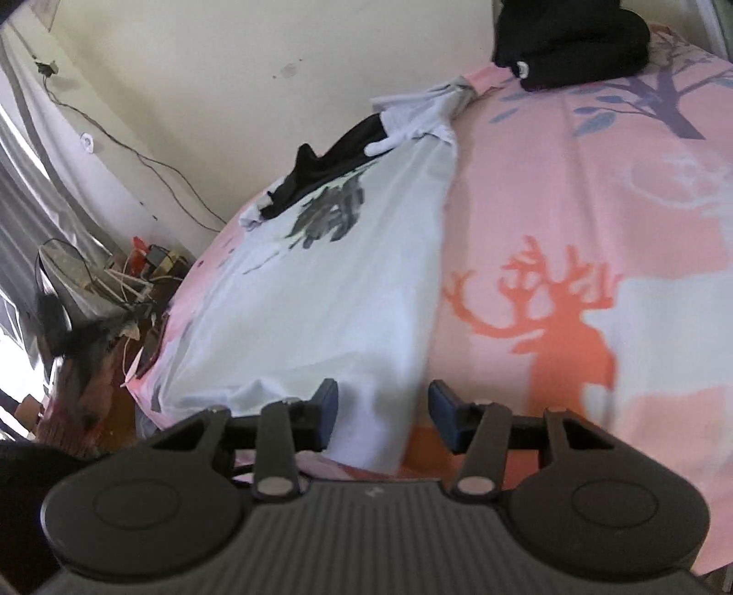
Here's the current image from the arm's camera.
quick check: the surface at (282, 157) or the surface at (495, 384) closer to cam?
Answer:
surface at (495, 384)
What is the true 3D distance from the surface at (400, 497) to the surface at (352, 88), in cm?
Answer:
63.3
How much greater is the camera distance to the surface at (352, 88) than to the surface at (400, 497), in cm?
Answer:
46.8
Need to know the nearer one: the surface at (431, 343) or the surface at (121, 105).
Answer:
surface at (431, 343)
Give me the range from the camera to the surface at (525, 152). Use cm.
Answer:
21.3
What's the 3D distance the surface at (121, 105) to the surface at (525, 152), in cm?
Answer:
101.2
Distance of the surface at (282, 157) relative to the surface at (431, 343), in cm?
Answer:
67.7
